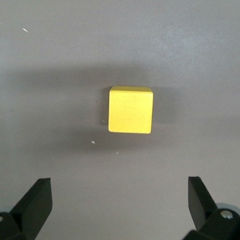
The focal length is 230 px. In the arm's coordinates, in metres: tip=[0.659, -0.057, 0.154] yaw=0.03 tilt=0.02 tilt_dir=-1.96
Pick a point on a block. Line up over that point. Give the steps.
Block: at (131, 110)
Where the gripper would land: (125, 135)
Offset right in the picture ~ 0.007 m
Offset up in the picture ~ 0.031 m
Picture right, in the arm's axes = (cos(yaw), sin(yaw)) = (cos(0.03), sin(0.03)) = (1.000, 0.030)
Picture up, in the arm's axes = (-sin(yaw), cos(yaw)) = (-0.030, 1.000)
Move = offset right * picture right + offset up * picture up = 0.007 * (1.000, 0.030) + 0.031 * (-0.030, 1.000) = (0.006, 0.031) m
New position = tip + move = (0.659, -0.057) + (0.006, 0.031) = (0.665, -0.026) m
Distance to move = sqrt(0.006**2 + 0.031**2) = 0.032 m
Lined up to begin with (within 0.02 m)? 0.032 >= 0.02, so no
